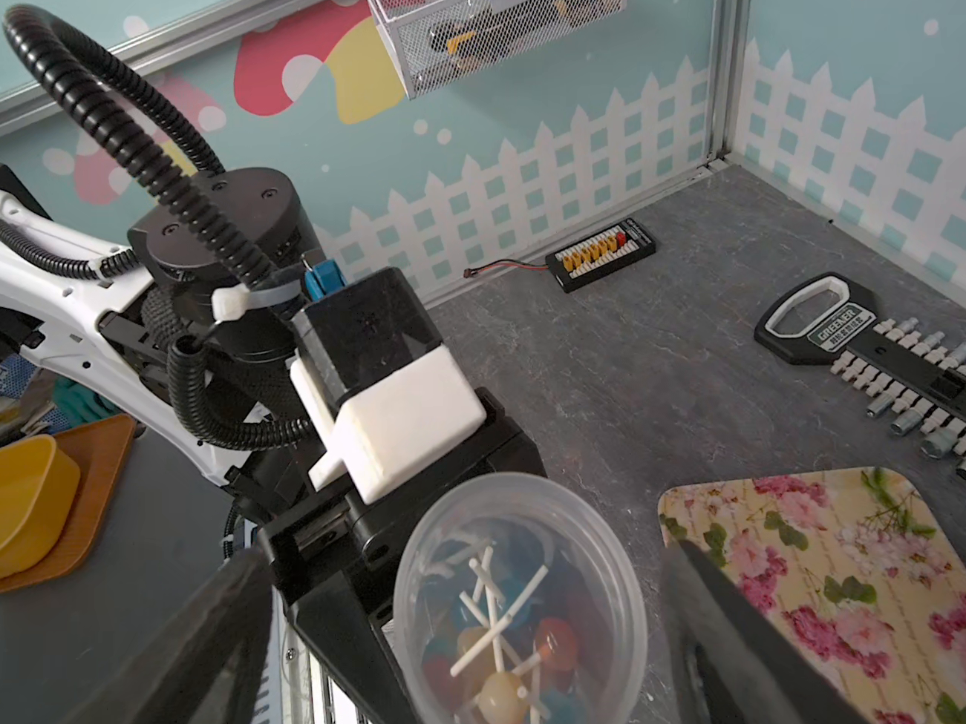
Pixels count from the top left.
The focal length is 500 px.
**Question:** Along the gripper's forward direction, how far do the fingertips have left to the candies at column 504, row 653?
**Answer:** 0.5 cm

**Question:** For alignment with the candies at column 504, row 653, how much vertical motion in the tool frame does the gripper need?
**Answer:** Down by 2.8 cm

